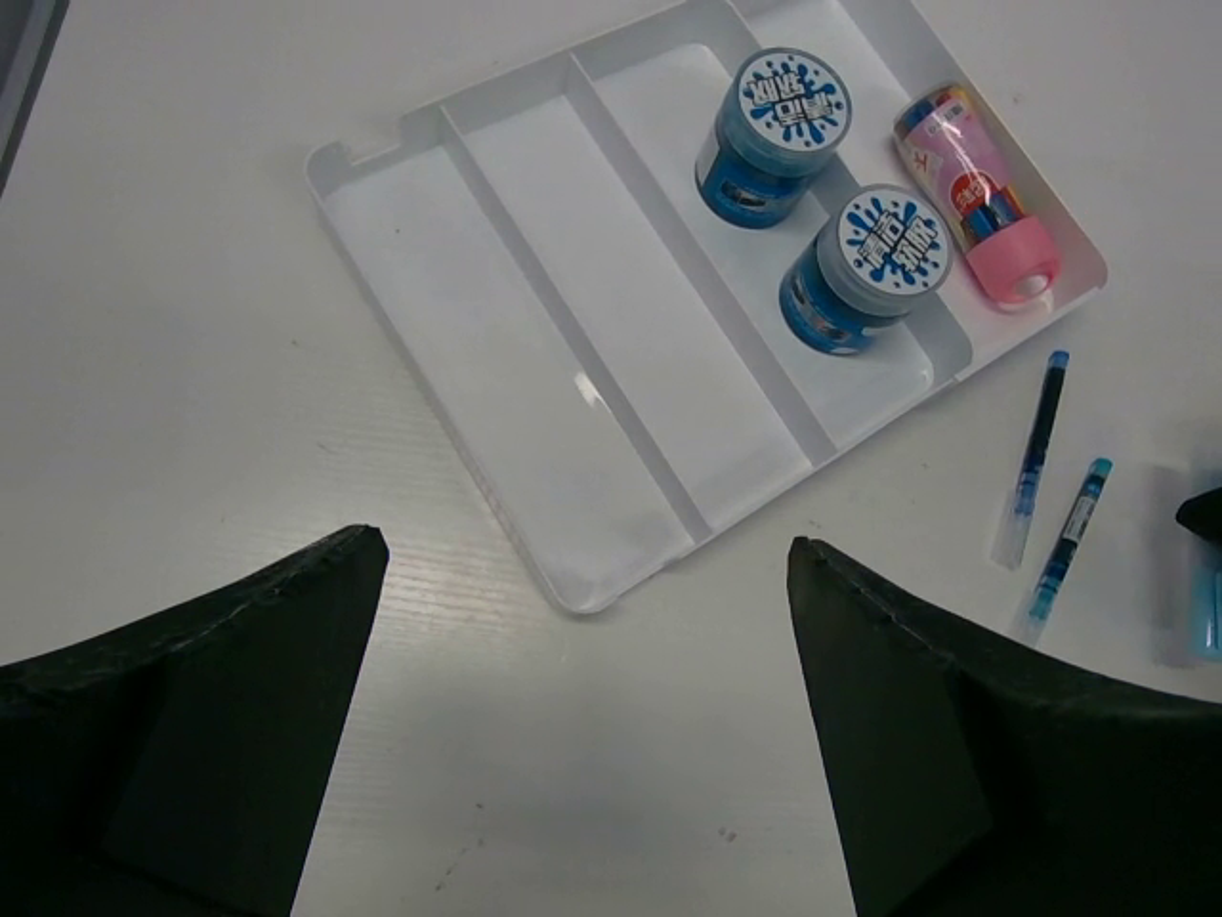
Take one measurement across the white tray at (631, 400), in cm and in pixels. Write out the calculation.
Real size ~ 27.1 cm
Edges: (581, 44), (841, 453)
Size in pixels = sqrt((841 - 581)**2 + (453 - 44)**2) = 485 px
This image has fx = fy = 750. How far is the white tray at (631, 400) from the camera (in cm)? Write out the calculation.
Distance = focal length * real size / size in pixels = 750 * 27.1 / 485 = 41.9 cm
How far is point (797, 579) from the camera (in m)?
0.142
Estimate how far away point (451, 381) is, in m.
0.383
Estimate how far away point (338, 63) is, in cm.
41.6
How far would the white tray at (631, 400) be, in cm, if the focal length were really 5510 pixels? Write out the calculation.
Distance = focal length * real size / size in pixels = 5510 * 27.1 / 485 = 307.9 cm
